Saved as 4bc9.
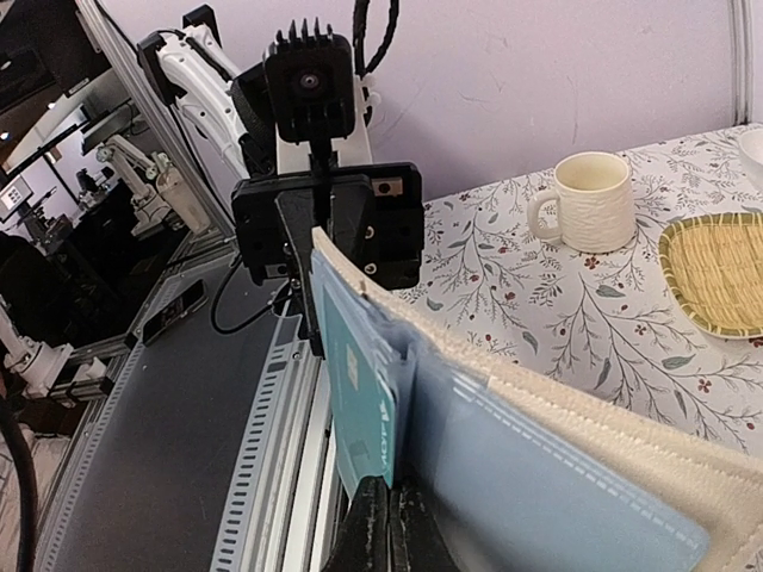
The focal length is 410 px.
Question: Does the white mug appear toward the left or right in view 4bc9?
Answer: Right

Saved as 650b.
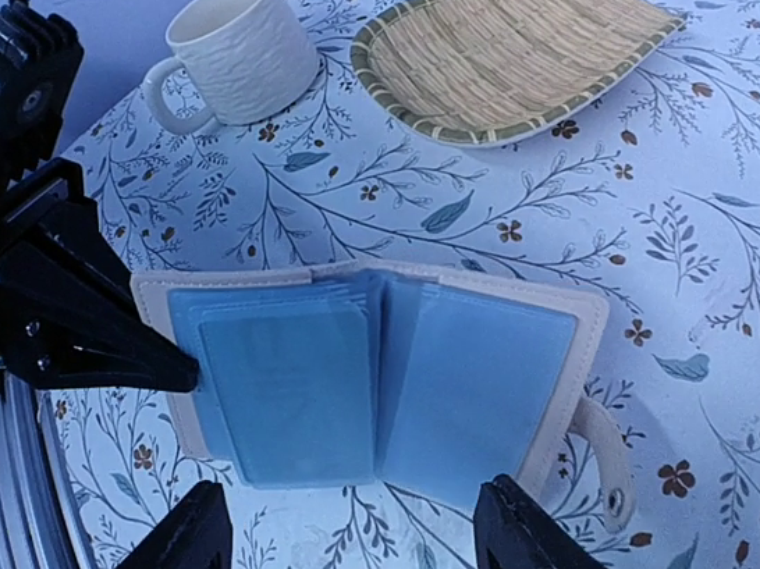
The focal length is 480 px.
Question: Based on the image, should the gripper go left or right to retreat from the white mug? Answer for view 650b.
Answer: Right

